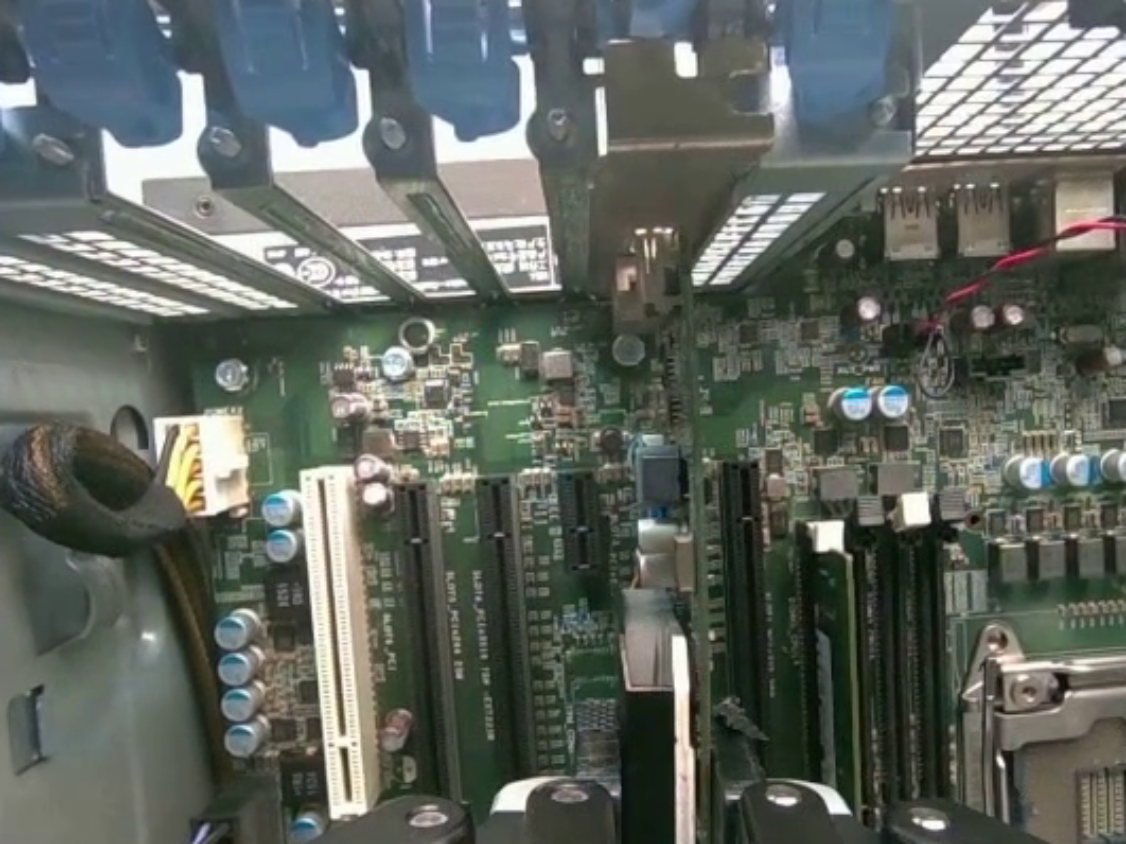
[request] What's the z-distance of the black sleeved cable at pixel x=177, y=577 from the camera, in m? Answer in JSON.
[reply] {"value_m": 0.202}
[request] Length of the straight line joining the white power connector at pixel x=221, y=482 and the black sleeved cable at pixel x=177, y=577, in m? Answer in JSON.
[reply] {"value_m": 0.028}
